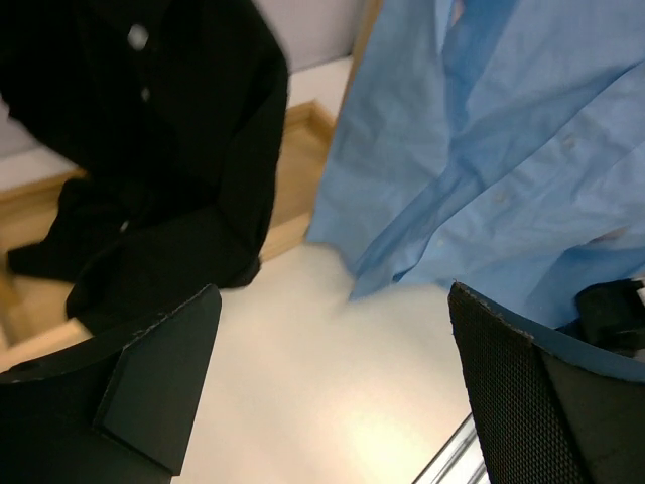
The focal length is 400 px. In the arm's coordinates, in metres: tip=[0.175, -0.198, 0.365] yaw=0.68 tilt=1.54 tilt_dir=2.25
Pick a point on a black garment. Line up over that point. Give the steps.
Black garment: pixel (151, 152)
Where the gripper would land: (270, 458)
Gap right in the picture ≈ -0.190 m
Gap up in the picture ≈ 0.313 m
Picture right, in the arm's axes = (cos(yaw), sin(yaw)) = (cos(0.68), sin(0.68)) = (0.778, 0.629)
Picture up, in the arm's axes = (-sin(yaw), cos(yaw)) = (-0.629, 0.778)
Move = gap right · picture right + gap up · picture up = -0.190 · (0.778, 0.629) + 0.313 · (-0.629, 0.778) = (-0.345, 0.124) m
New position = tip + move = (0.175, -0.198) + (-0.345, 0.124) = (-0.170, -0.074) m
Length of the move = √((-0.345)² + 0.124²) = 0.367 m
Lined up before the move (within 0.02 m)? 0.367 ≥ 0.02, so no
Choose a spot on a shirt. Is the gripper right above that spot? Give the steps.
Shirt: pixel (484, 152)
Where the gripper would land: (270, 458)
Gap right in the picture ≈ 0.183 m
Gap up in the picture ≈ 0.257 m
Picture right, in the arm's axes = (cos(yaw), sin(yaw)) = (cos(0.68), sin(0.68)) = (0.778, 0.629)
Picture up, in the arm's axes = (-sin(yaw), cos(yaw)) = (-0.629, 0.778)
Move = gap right · picture right + gap up · picture up = 0.183 · (0.778, 0.629) + 0.257 · (-0.629, 0.778) = (-0.019, 0.315) m
New position = tip + move = (0.175, -0.198) + (-0.019, 0.315) = (0.156, 0.117) m
Length of the move = √((-0.019)² + 0.315²) = 0.316 m
Lined up (within 0.02 m)? 0.316 ≥ 0.02, so no
